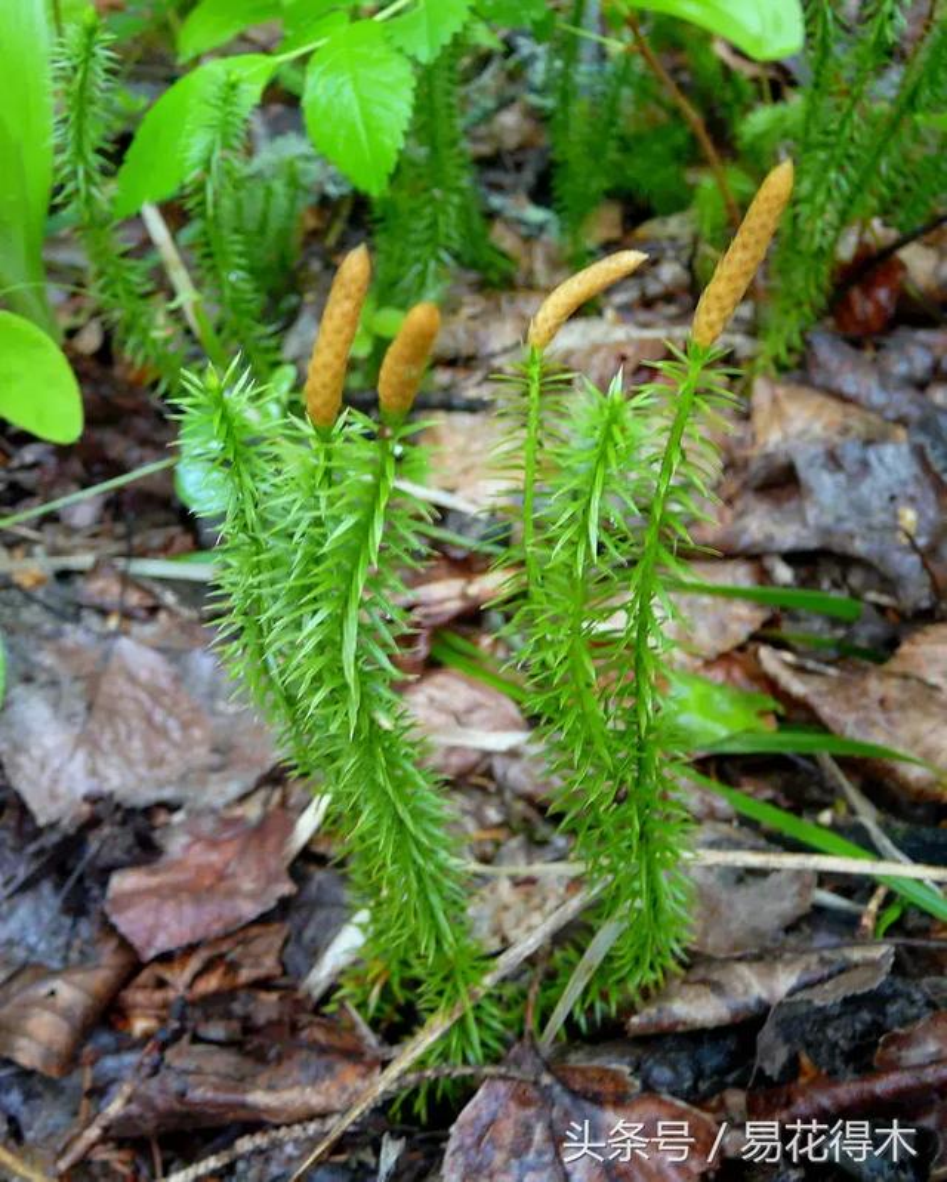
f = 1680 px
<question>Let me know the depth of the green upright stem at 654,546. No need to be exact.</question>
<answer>230 millimetres</answer>
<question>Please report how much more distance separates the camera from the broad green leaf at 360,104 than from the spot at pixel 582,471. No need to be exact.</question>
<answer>90 millimetres</answer>
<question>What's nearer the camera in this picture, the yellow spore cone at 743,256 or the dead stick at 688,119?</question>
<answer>the yellow spore cone</answer>
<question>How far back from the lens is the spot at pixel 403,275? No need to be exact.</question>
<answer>426 millimetres</answer>
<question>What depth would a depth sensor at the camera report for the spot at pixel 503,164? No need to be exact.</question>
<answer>508 millimetres</answer>
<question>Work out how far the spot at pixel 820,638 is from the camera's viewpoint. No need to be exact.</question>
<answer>367 millimetres</answer>
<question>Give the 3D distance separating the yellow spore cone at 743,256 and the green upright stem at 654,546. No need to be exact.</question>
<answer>42 millimetres</answer>
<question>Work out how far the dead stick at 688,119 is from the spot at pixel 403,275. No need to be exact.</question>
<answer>80 millimetres</answer>
